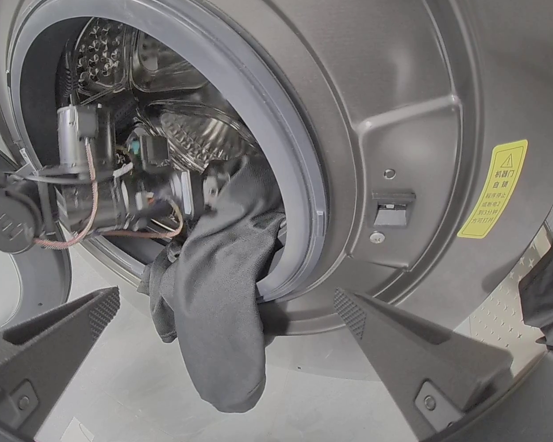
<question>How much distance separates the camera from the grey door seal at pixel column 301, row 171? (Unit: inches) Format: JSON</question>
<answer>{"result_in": 4.3}</answer>
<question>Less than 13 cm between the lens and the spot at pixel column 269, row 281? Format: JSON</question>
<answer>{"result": false}</answer>
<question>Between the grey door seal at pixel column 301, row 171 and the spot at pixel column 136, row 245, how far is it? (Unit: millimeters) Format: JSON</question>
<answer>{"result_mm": 293}</answer>
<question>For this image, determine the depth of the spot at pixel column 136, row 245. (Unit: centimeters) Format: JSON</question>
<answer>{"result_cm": 29.8}</answer>
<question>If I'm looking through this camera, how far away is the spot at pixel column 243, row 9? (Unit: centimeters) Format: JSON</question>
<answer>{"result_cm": 6.3}</answer>
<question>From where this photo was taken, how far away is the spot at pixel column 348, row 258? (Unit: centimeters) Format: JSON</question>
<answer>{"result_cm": 15.7}</answer>
